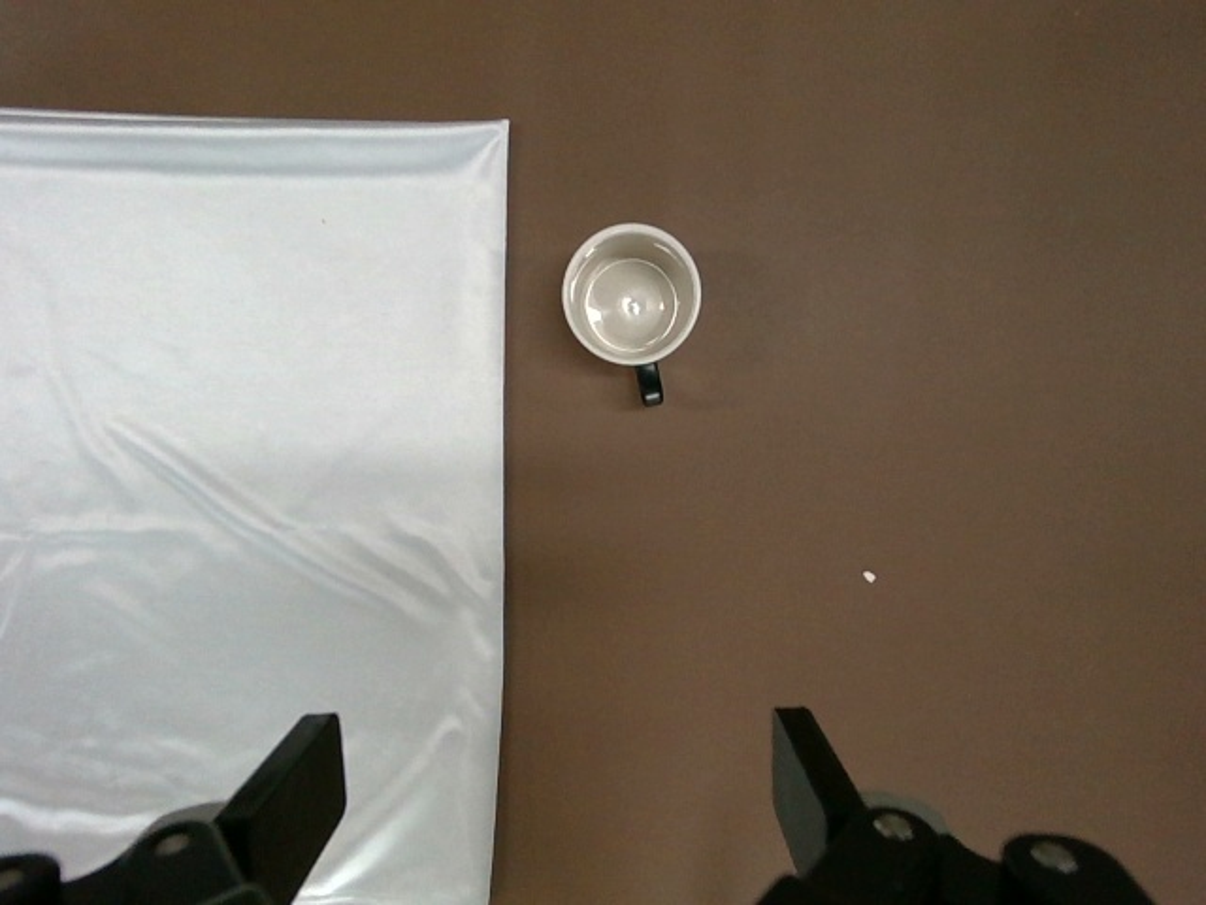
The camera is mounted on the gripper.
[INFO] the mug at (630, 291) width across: 0.106m.
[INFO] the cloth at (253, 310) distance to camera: 0.598m.
